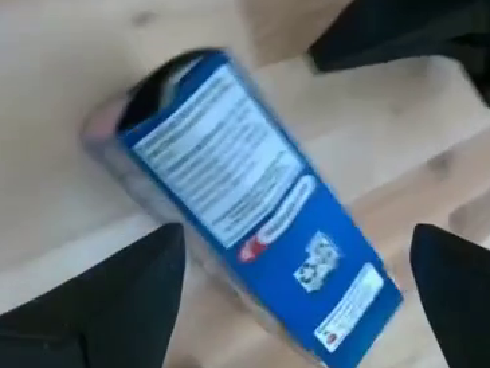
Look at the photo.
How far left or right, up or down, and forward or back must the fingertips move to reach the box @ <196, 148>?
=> 3.0 cm left, 1.5 cm up, 2.9 cm forward
